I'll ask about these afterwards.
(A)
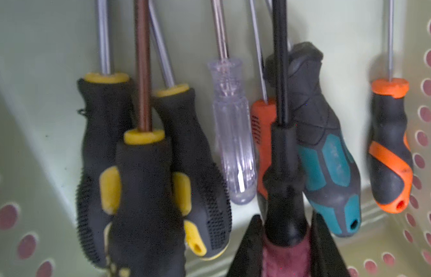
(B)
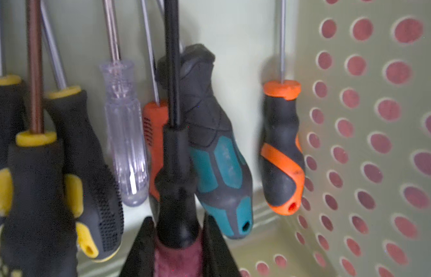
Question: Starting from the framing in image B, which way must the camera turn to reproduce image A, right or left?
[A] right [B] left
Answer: B

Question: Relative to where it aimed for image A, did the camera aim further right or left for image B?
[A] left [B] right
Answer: B

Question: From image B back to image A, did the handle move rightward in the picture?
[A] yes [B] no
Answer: A

